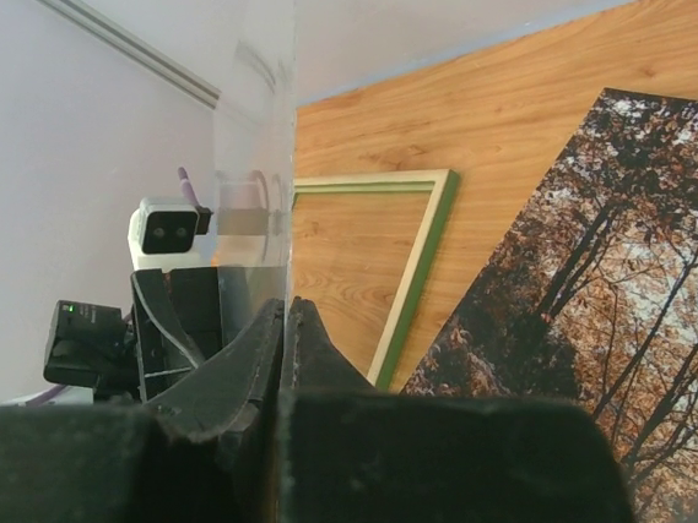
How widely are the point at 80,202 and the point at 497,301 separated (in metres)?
0.725

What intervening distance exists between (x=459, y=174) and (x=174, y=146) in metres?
0.601

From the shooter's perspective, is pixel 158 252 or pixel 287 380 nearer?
pixel 287 380

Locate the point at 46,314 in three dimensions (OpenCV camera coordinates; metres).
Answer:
(-0.511, 0.089, 0.846)

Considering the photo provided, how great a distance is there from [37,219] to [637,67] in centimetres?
85.6

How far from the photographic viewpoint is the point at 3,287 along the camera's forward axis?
0.803 metres

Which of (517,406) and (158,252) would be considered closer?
(517,406)

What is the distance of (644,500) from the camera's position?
1.114 ft

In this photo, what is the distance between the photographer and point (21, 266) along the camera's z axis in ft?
2.687

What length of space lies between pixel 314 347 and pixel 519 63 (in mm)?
589

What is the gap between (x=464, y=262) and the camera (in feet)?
1.812

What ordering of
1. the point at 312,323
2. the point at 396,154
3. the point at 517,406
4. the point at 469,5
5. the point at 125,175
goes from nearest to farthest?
the point at 517,406 < the point at 312,323 < the point at 469,5 < the point at 396,154 < the point at 125,175

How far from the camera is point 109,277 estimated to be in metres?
0.911

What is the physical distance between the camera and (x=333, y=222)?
2.440 ft

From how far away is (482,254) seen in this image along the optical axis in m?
0.542

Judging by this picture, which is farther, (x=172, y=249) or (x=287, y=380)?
(x=172, y=249)

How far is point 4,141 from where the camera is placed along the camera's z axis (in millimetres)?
792

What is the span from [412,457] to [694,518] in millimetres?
366

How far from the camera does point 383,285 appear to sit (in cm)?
62.4

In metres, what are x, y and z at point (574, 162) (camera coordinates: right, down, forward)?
(0.196, -0.087, 0.475)

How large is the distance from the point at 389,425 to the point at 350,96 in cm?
85.1

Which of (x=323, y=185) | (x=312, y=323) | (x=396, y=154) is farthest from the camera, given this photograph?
(x=323, y=185)

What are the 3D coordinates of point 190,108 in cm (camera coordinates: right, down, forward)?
(-30.9, -29.9, 99.4)
